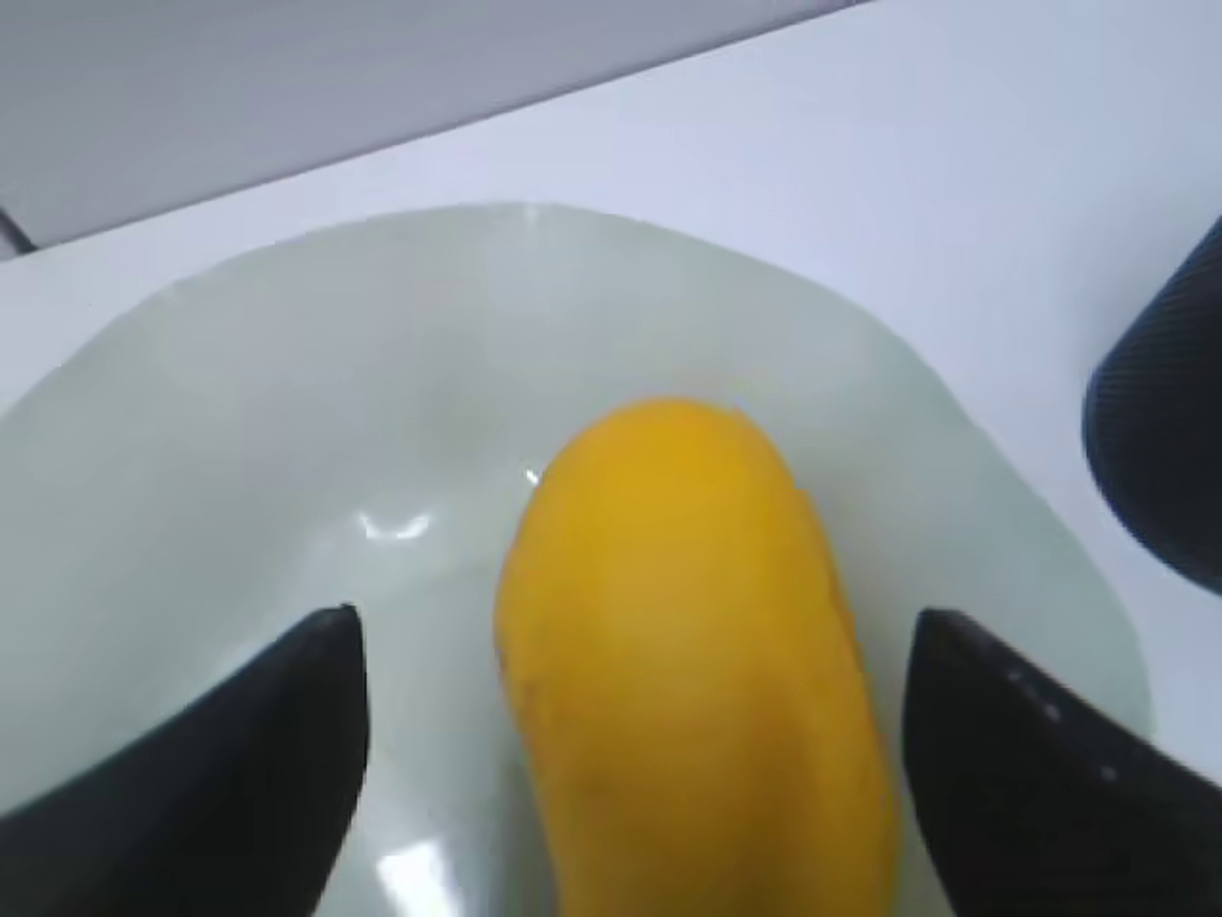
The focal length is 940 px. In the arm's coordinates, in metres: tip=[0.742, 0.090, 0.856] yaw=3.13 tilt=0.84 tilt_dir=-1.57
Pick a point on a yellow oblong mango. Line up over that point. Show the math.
Yellow oblong mango: pixel (684, 682)
Where the gripper would land: (631, 737)
Offset right in the image ≈ 0.009 m
Offset up in the image ≈ 0.008 m
Image right, in the arm's axes = (cos(yaw), sin(yaw)) = (cos(3.13), sin(3.13)) = (-1.000, 0.012)
Image up, in the arm's axes = (-sin(yaw), cos(yaw)) = (-0.012, -1.000)
Move = offset right * image right + offset up * image up = 0.009 * (-1.000, 0.012) + 0.008 * (-0.012, -1.000) = (-0.009, -0.008) m
Goal = tip + move = (0.742, 0.090) + (-0.009, -0.008) = (0.733, 0.082) m
Distance to move = sqrt((-0.009)^2 + (-0.008)^2) = 0.012 m
Lined up to begin with (within 0.02 m)? 0.012 < 0.02, so yes
